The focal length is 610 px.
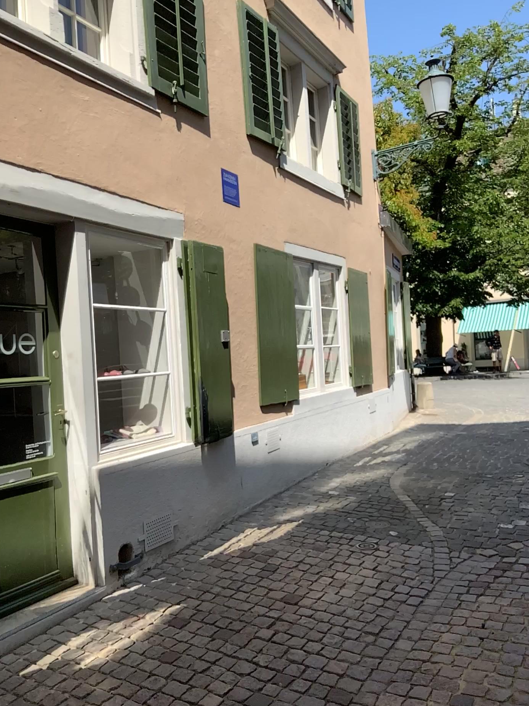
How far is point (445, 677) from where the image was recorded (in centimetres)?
265

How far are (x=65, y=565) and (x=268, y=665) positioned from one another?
1.50 meters

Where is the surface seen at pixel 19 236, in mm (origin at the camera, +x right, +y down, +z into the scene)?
(-1565, -743, 3912)

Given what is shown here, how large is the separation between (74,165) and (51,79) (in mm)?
487

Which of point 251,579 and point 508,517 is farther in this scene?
point 508,517

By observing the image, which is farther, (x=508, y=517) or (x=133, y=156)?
(x=508, y=517)

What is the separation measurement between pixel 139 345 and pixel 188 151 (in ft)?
5.32

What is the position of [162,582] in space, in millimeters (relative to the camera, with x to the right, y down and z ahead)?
(-626, 1409, 3764)

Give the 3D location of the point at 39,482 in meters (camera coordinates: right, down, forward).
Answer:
(-1.33, 0.76, 3.61)

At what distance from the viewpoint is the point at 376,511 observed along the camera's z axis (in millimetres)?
4953

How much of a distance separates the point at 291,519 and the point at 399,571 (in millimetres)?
1225

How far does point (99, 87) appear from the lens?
3931mm

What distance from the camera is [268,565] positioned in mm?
3985

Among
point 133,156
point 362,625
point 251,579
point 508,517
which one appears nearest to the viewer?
point 362,625

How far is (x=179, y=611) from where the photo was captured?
3.39m

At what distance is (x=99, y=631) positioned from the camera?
3209mm

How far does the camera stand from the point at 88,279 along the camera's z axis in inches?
149

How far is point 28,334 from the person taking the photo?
3.96 metres

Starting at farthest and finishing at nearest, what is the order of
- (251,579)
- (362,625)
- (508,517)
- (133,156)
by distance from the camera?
1. (508,517)
2. (133,156)
3. (251,579)
4. (362,625)

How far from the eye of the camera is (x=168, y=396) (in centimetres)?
457

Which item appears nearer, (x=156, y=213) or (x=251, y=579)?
(x=251, y=579)

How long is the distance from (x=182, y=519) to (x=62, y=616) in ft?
3.86

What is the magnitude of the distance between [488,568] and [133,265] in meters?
3.21
